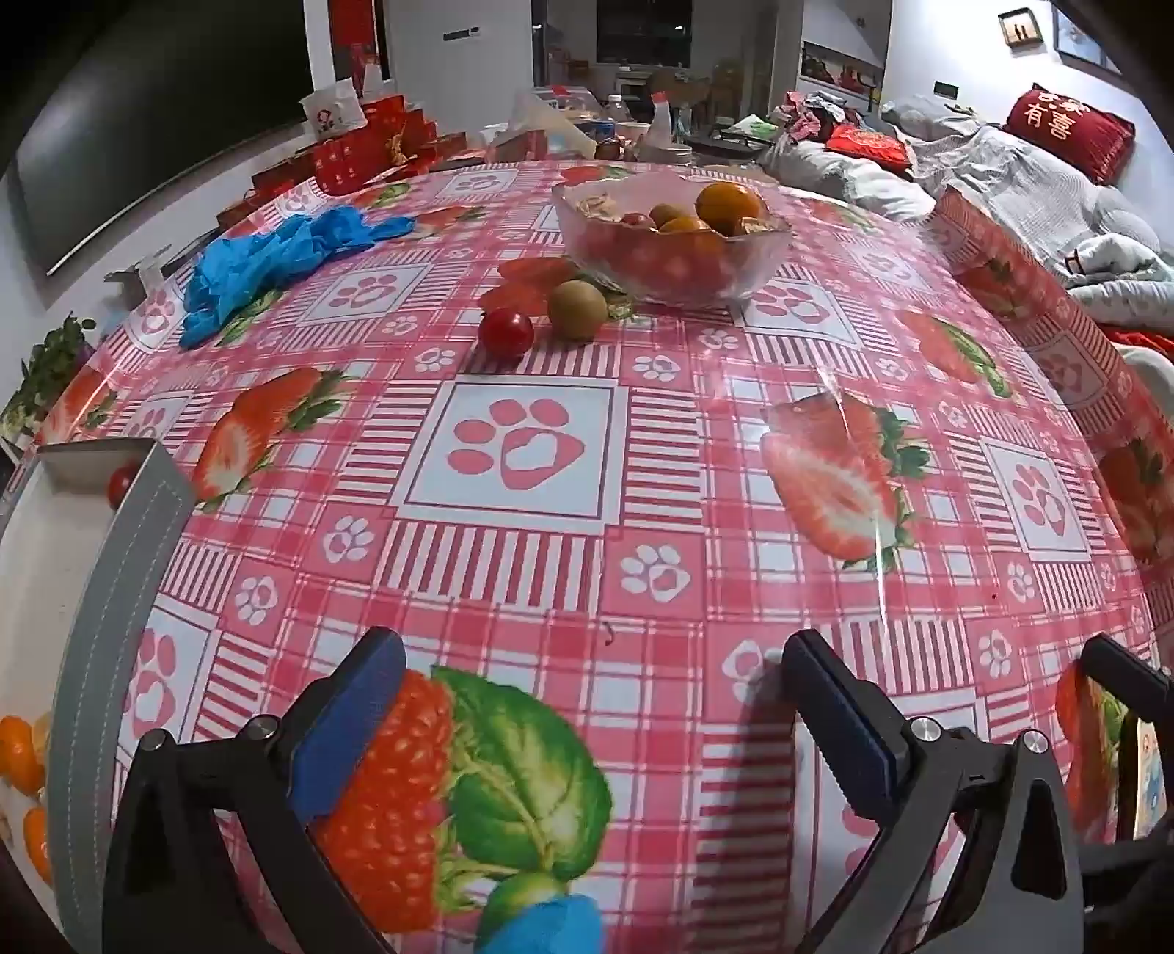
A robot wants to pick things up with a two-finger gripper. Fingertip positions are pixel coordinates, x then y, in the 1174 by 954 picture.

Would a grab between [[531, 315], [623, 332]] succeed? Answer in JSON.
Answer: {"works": true}

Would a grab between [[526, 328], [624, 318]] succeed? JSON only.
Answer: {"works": false, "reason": "blocked"}

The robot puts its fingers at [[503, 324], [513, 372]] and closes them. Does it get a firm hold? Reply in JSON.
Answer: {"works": true}

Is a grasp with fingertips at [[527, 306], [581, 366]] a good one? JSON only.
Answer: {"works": false, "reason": "slips"}

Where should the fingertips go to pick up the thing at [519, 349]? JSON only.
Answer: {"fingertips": [[447, 341], [569, 363]]}

